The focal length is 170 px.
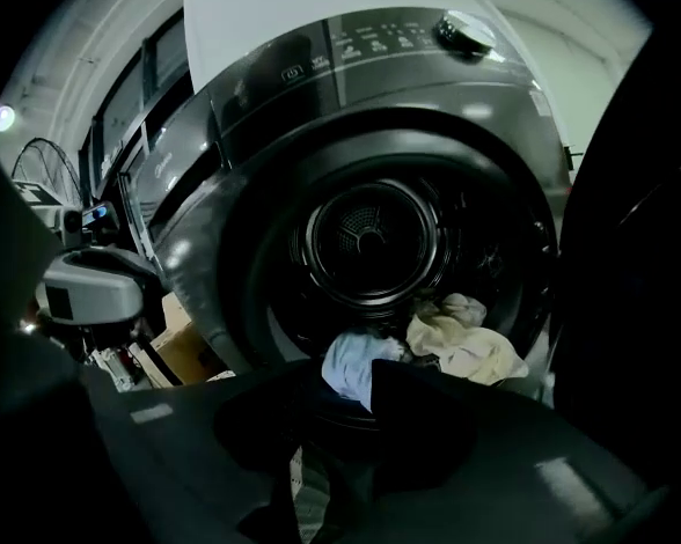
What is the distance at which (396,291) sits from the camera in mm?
652

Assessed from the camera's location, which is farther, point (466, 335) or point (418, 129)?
point (466, 335)

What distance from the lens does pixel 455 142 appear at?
0.121 meters

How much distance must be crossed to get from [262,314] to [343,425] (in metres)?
0.263

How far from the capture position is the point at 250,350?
0.210 meters

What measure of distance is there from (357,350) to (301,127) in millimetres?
311

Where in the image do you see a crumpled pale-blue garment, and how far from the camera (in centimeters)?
[351,364], 27.1 centimeters

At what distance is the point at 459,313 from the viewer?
30.5 cm

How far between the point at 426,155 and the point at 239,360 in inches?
12.77

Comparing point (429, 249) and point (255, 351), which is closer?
point (255, 351)

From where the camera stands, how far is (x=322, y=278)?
664 millimetres

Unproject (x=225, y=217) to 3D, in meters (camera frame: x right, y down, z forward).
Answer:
(-0.115, -0.055, 0.155)

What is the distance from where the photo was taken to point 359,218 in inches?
24.12

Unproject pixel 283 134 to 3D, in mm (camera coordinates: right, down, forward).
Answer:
(-53, -124, 133)

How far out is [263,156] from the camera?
131mm

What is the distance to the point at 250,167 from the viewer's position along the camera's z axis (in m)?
0.135

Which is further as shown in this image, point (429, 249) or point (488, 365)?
point (429, 249)

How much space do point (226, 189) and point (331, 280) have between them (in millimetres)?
545
